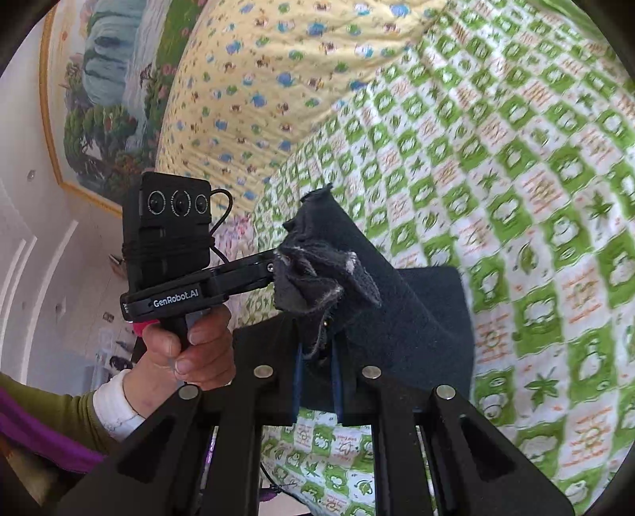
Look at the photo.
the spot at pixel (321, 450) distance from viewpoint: 0.237 meters.
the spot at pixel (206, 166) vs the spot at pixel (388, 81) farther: The spot at pixel (206, 166).
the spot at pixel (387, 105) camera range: 0.333 meters.
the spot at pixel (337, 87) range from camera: 0.398 meters.
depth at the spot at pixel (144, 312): 0.121 meters.
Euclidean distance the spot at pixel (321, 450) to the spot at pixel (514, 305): 0.267 meters.
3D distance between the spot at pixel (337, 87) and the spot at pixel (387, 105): 0.134 meters.
